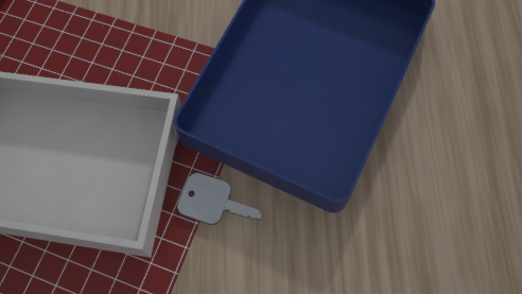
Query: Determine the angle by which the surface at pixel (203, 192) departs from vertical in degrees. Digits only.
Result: 90
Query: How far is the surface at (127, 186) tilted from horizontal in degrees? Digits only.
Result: 0
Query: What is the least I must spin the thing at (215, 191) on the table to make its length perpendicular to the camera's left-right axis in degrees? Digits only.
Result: 70
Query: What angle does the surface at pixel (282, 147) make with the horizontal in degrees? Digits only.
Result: 0
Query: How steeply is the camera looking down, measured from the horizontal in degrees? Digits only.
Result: 68
